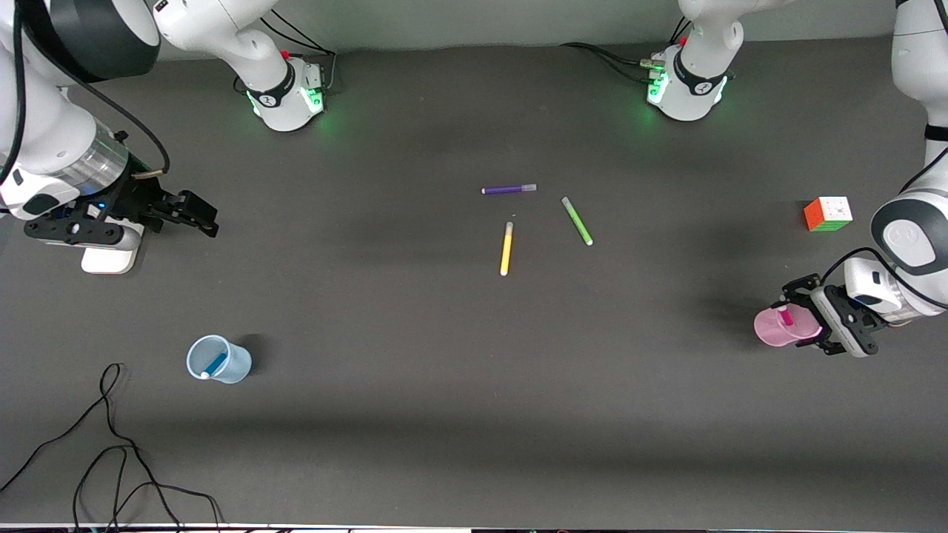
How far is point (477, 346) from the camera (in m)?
1.049
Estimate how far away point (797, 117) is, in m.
1.219
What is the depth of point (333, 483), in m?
0.966
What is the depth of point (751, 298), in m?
1.059
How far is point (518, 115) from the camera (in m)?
1.243
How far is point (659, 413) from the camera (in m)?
0.983
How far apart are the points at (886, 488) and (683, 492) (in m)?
0.379
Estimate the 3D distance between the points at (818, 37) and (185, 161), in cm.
170.7
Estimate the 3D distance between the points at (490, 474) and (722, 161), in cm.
91.0
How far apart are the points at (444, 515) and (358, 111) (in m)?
0.990
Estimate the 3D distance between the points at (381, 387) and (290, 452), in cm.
22.0
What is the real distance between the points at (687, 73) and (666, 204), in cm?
30.0
